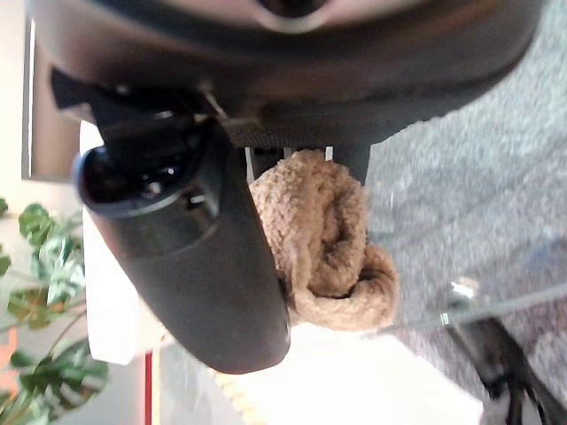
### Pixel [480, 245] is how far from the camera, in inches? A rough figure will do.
Maybe 16 in.

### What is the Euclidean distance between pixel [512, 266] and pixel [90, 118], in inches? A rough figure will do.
Straight line: 19 in.

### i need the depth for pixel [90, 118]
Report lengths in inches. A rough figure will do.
Its depth is about 2 in.

